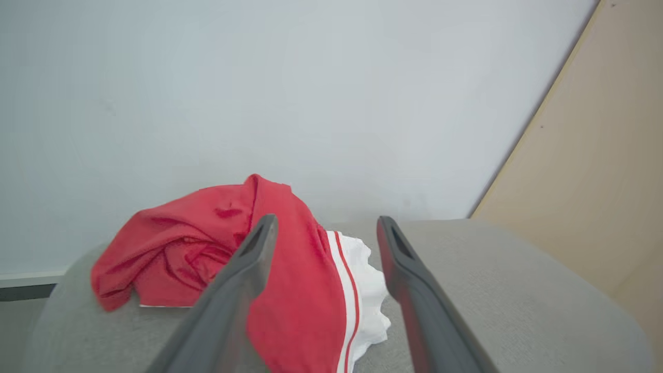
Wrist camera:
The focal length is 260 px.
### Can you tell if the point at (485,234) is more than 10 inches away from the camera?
yes

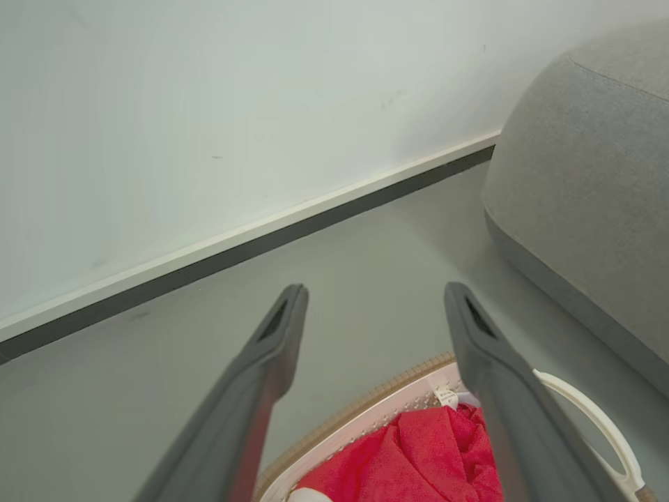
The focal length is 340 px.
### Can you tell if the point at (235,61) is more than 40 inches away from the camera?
no

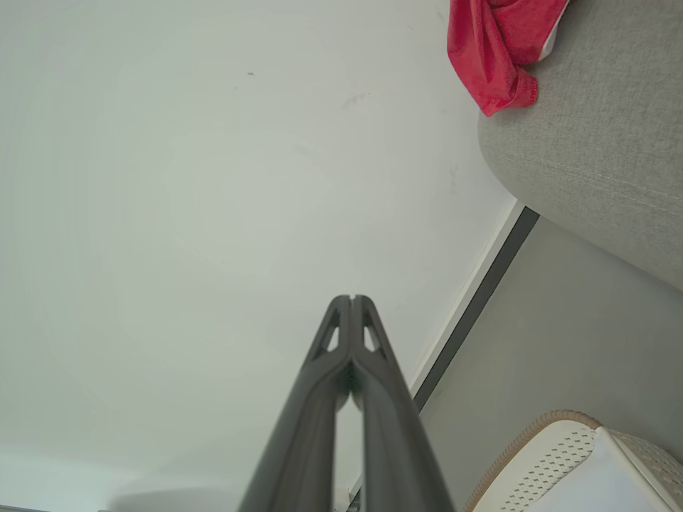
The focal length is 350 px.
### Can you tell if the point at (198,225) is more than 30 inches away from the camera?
no

